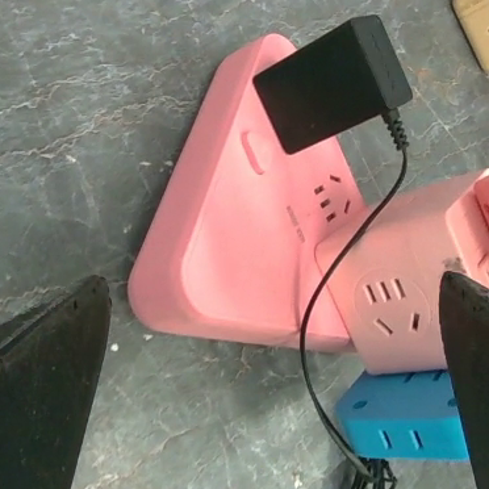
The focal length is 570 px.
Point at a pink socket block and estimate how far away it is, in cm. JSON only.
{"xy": [226, 274], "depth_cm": 19.1}
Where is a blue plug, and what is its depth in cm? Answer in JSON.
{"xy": [396, 409], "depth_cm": 20.4}
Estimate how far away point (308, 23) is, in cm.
30.4
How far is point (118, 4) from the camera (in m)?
0.237
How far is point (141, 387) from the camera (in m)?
0.213
